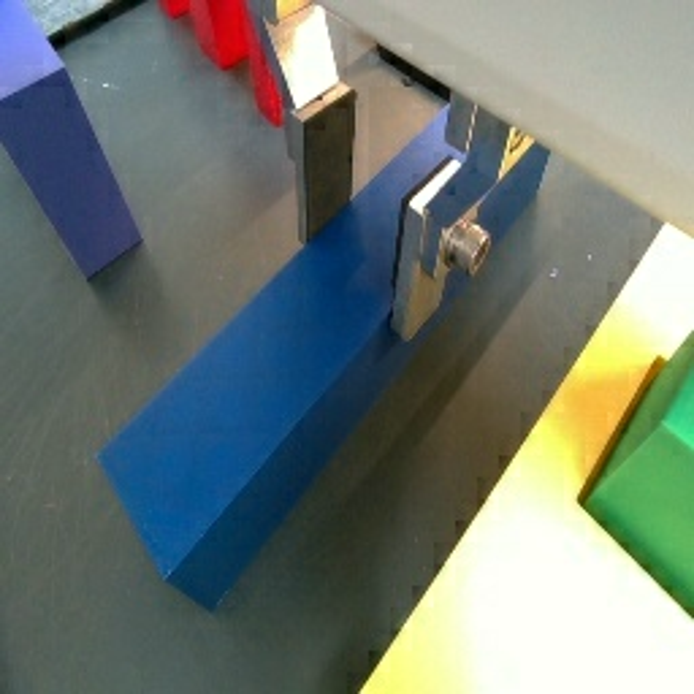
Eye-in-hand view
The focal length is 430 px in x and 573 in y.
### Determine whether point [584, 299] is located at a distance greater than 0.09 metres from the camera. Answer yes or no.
yes

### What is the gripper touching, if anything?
The gripper's fingers are on either side of a long blue block.

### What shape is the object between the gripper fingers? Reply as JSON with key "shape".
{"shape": "long rectangular block"}

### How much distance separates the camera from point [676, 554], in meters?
about 0.079 metres

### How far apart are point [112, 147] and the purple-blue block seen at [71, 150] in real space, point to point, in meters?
about 0.082 metres

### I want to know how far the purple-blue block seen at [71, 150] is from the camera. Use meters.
about 0.169 metres

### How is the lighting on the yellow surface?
The yellow surface is brightly lit and looks washed out in places.

